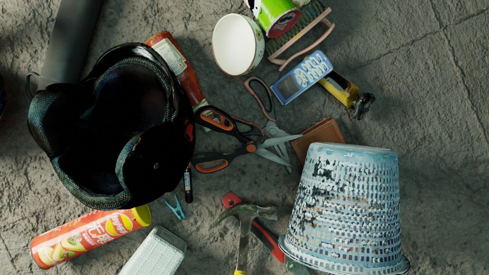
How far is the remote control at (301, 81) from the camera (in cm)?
68.5
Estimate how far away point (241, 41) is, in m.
0.640
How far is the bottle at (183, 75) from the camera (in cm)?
67.9
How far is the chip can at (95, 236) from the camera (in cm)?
67.9
